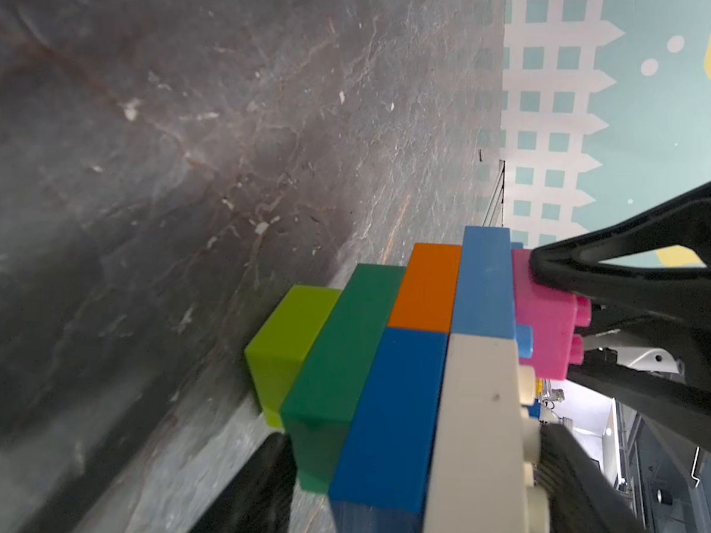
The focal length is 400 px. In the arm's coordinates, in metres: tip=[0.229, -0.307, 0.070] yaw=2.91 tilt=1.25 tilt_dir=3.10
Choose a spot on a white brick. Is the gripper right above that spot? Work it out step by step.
White brick: at (476, 439)
Going straight down, the gripper lands at: (337, 435)
Error right in the picture ≈ -0.001 m
Error up in the picture ≈ 0.009 m
Picture right, in the arm's axes = (cos(yaw), sin(yaw)) = (cos(2.91), sin(2.91)) = (-0.973, 0.230)
Picture up, in the arm's axes = (-sin(yaw), cos(yaw)) = (-0.230, -0.973)
Move = error right × picture right + error up × picture up = -0.001 × (-0.973, 0.230) + 0.009 × (-0.230, -0.973) = (-0.001, -0.009) m
New position = tip + move = (0.229, -0.307) + (-0.001, -0.009) = (0.228, -0.316) m
Length of the move = √((-0.001)² + (-0.009)²) = 0.009 m
Lined up (within 0.02 m)? 0.009 < 0.02, so yes
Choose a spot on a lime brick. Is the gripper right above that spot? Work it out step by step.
Lime brick: at (287, 341)
Going straight down, the gripper lands at: (337, 435)
Error right in the picture ≈ 0.016 m, after correcting for the viewing angle (in raw pixels, the point is left of the landing spot)
Error up in the picture ≈ 0.011 m
Picture right, in the arm's axes = (cos(yaw), sin(yaw)) = (cos(2.91), sin(2.91)) = (-0.973, 0.230)
Picture up, in the arm's axes = (-sin(yaw), cos(yaw)) = (-0.230, -0.973)
Move = error right × picture right + error up × picture up = 0.016 × (-0.973, 0.230) + 0.011 × (-0.230, -0.973) = (-0.018, -0.007) m
New position = tip + move = (0.229, -0.307) + (-0.018, -0.007) = (0.211, -0.314) m
Length of the move = √((-0.018)² + (-0.007)²) = 0.019 m
Lined up (within 0.02 m)? 0.019 < 0.02, so yes
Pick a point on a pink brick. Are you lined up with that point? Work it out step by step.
Pink brick: at (546, 322)
Going straight down, the gripper lands at: (337, 435)
Error right in the picture ≈ 0.064 m
Error up in the picture ≈ 0.005 m
Picture right, in the arm's axes = (cos(yaw), sin(yaw)) = (cos(2.91), sin(2.91)) = (-0.973, 0.230)
Picture up, in the arm's axes = (-sin(yaw), cos(yaw)) = (-0.230, -0.973)
Move = error right × picture right + error up × picture up = 0.064 × (-0.973, 0.230) + 0.005 × (-0.230, -0.973) = (-0.063, 0.010) m
New position = tip + move = (0.229, -0.307) + (-0.063, 0.010) = (0.166, -0.297) m
Length of the move = √((-0.063)² + 0.010²) = 0.064 m
Lined up (within 0.02 m)? 0.064 ≥ 0.02, so no
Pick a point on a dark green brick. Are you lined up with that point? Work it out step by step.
Dark green brick: at (340, 353)
Going straight down, the gripper lands at: (337, 435)
Error right in the picture ≈ 0.016 m
Error up in the picture ≈ 0.011 m
Picture right, in the arm's axes = (cos(yaw), sin(yaw)) = (cos(2.91), sin(2.91)) = (-0.973, 0.230)
Picture up, in the arm's axes = (-sin(yaw), cos(yaw)) = (-0.230, -0.973)
Move = error right × picture right + error up × picture up = 0.016 × (-0.973, 0.230) + 0.011 × (-0.230, -0.973) = (-0.018, -0.007) m
New position = tip + move = (0.229, -0.307) + (-0.018, -0.007) = (0.211, -0.314) m
Length of the move = √((-0.018)² + (-0.007)²) = 0.019 m
Lined up (within 0.02 m)? 0.019 < 0.02, so yes
